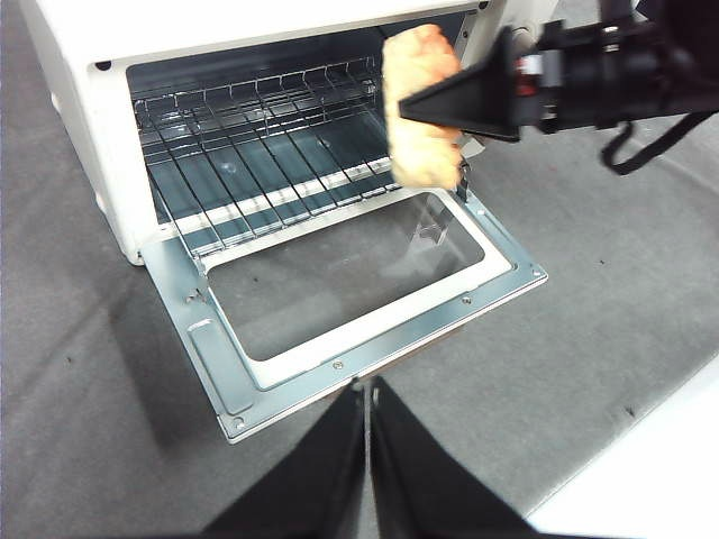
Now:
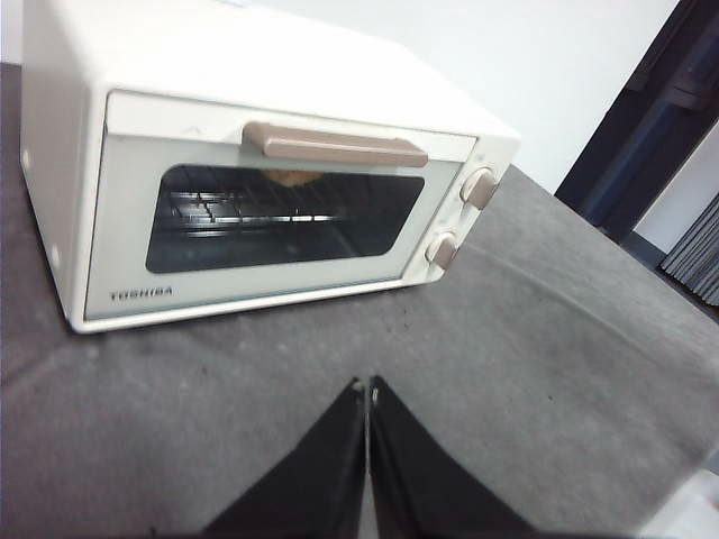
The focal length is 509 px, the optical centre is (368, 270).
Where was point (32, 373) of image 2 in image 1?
[109, 304]
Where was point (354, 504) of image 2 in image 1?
on the gripper
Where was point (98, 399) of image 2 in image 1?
[168, 319]
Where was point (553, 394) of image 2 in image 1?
[605, 258]
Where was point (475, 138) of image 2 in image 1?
out of view
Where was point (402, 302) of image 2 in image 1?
hidden
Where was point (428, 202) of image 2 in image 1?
hidden
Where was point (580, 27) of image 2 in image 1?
out of view
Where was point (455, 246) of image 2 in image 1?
hidden
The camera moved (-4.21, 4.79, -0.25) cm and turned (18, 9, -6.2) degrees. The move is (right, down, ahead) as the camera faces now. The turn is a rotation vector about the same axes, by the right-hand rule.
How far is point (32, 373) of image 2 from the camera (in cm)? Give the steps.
In image 1: (109, 304)
Lens distortion: small
With the camera's turn undone = (109, 304) rotated by (-18, -9, 6.2) degrees = (-37, 447)
Disparity in y = 447 - 373 = 74 px
Pixels from centre = 447 - 270 = 177 px
Depth = (focal length * move down - pixels from centre * move ahead) / disparity = (509 * 4.79 - 177 * (-0.25)) / 74 = (2438.11 - (-44.25)) / 74 = 2482.36 / 74 = 33.5 cm
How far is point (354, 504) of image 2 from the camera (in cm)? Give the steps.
In image 1: it moves with the camera, so can't triangulate
Depth by eye ≈ 9.8 cm
